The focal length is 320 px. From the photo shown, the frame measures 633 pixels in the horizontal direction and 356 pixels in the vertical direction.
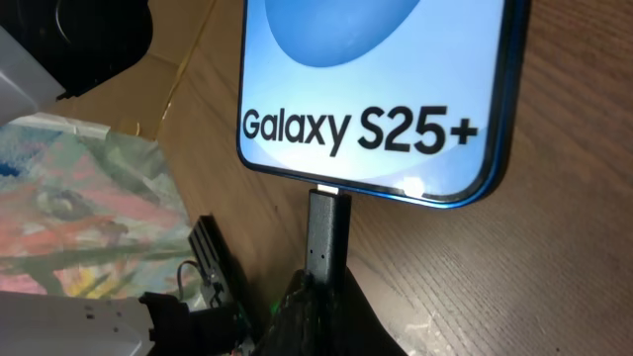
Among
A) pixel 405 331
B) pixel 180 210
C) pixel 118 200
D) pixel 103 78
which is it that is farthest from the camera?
pixel 180 210

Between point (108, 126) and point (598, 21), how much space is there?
34.01 inches

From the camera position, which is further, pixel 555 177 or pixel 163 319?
pixel 163 319

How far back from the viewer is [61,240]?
2.927 ft

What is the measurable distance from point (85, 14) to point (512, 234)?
0.326 metres

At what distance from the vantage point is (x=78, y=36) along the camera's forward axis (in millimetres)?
160

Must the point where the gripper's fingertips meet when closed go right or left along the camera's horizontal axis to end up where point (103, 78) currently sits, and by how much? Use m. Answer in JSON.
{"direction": "left", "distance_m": 0.120}

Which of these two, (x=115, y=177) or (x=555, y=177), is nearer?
(x=555, y=177)

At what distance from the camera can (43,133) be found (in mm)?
696

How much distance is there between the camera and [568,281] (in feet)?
0.780

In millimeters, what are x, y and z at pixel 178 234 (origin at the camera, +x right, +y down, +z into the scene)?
(-468, 203, 1108)

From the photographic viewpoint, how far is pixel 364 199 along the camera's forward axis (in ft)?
1.210

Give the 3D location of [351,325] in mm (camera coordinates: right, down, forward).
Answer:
(7, 29, 62)

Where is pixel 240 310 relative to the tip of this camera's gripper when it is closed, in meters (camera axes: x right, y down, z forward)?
(-0.104, 0.156, 0.362)

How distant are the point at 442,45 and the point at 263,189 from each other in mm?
447

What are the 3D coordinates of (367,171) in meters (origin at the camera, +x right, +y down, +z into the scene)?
(0.012, -0.001, 0.072)

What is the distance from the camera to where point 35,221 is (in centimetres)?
81.6

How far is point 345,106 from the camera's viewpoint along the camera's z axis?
0.075 meters

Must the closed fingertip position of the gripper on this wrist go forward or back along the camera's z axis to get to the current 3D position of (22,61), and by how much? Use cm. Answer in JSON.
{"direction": "forward", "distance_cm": 6.0}

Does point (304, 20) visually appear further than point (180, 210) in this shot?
No

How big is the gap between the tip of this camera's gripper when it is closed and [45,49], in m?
0.175

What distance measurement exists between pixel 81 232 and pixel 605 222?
3.648ft

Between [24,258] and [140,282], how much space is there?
0.373m

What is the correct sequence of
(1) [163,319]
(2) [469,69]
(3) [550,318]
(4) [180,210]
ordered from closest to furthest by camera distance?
(2) [469,69]
(3) [550,318]
(1) [163,319]
(4) [180,210]

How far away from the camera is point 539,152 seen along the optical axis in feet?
0.853

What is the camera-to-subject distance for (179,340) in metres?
0.366

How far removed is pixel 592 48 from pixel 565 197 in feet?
0.382
